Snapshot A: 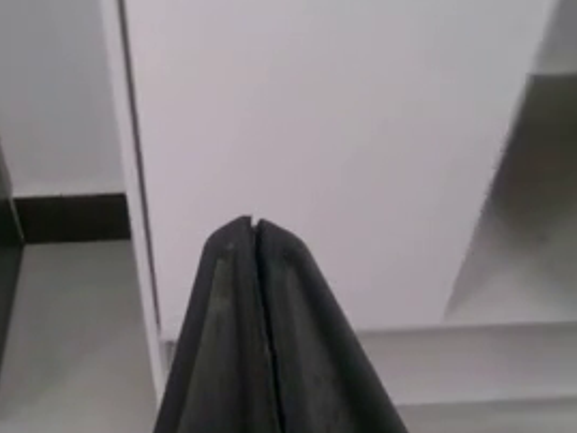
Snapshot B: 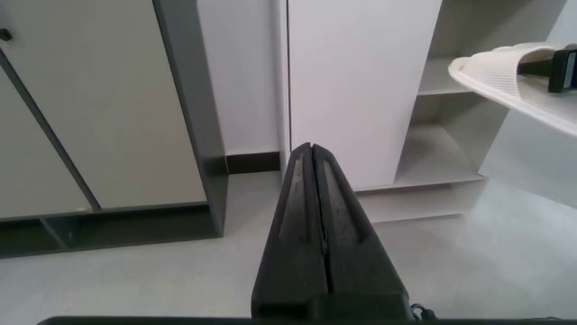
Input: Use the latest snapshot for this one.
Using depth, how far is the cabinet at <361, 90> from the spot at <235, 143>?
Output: about 0.507 meters
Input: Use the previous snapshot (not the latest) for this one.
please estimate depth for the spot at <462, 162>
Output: about 0.569 meters
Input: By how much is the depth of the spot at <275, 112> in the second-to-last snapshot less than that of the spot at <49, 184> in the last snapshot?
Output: 0.140 meters
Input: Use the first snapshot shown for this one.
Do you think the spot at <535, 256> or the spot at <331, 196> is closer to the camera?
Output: the spot at <331, 196>
